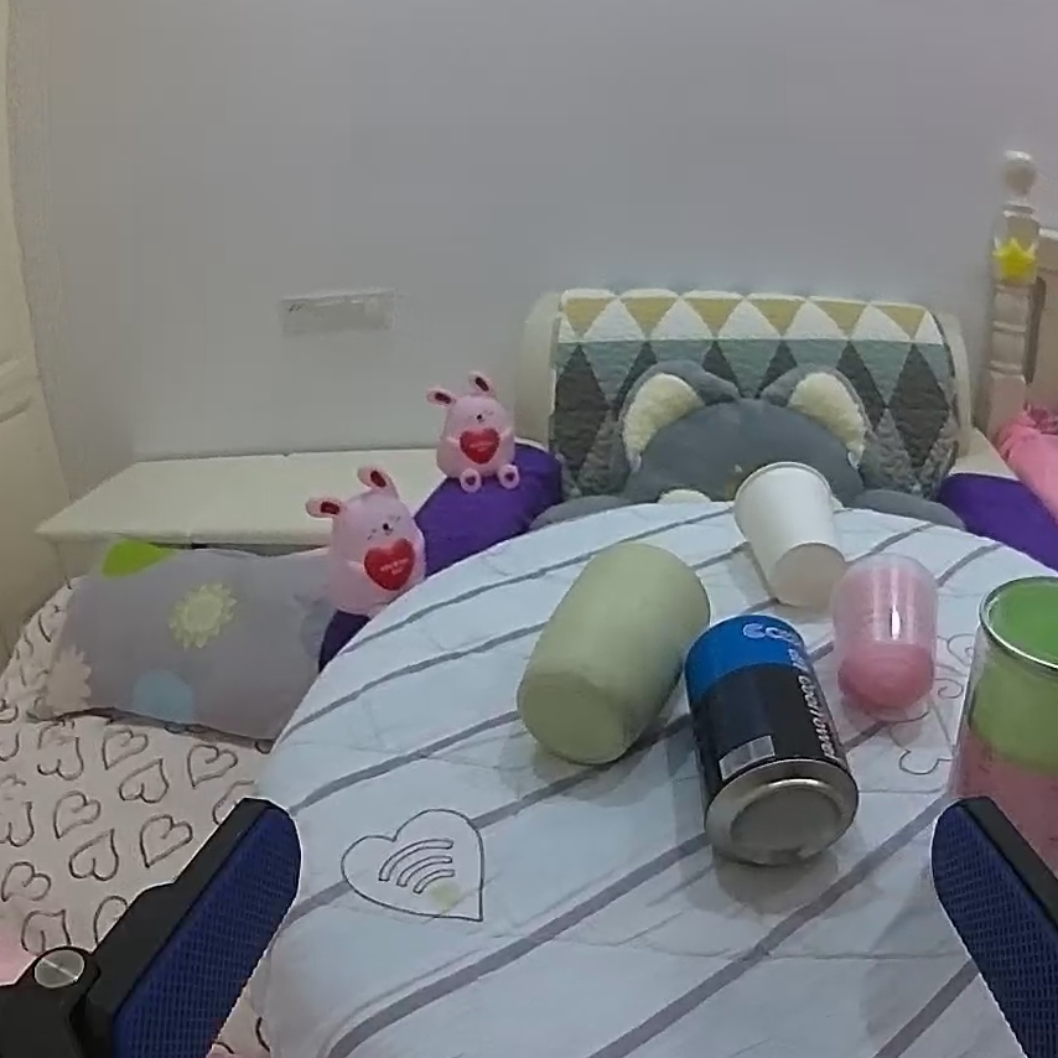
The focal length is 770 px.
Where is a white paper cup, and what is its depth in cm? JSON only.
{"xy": [783, 509], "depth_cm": 49.9}
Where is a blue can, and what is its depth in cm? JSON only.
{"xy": [783, 794], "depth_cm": 28.5}
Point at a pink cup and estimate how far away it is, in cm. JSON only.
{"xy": [886, 598], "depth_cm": 39.3}
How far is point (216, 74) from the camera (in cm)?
114.8
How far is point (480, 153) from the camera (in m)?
1.204
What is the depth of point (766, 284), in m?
1.263
